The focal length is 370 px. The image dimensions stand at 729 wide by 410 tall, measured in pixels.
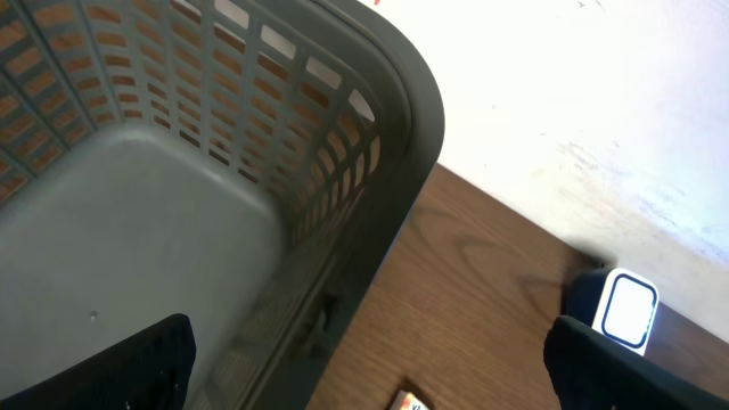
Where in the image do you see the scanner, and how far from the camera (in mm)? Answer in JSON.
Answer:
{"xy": [629, 308], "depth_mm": 489}

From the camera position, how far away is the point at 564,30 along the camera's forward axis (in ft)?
1.144

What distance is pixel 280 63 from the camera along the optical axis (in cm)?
24.9

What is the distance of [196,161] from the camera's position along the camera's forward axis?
409 mm

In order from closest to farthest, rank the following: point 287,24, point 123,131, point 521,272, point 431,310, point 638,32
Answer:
point 287,24, point 638,32, point 123,131, point 431,310, point 521,272

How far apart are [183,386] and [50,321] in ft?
1.053

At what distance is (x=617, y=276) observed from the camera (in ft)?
1.615

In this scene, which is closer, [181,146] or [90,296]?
[90,296]

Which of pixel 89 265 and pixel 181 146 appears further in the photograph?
pixel 181 146

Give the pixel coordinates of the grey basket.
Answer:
(376, 148)

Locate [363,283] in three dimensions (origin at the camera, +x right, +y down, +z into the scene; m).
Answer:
(-0.001, 0.032, 0.156)

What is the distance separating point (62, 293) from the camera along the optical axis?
1.079 feet

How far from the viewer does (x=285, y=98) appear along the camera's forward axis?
27.5 centimetres

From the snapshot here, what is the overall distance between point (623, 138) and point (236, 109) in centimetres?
41.5

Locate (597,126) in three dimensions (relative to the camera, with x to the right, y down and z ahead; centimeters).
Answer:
(26.2, -9.0, 41.6)

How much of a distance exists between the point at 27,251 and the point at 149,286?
10.6 centimetres

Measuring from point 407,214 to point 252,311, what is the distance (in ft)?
0.881

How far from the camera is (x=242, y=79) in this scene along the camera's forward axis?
0.280m

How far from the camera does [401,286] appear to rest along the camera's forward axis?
47.5 cm
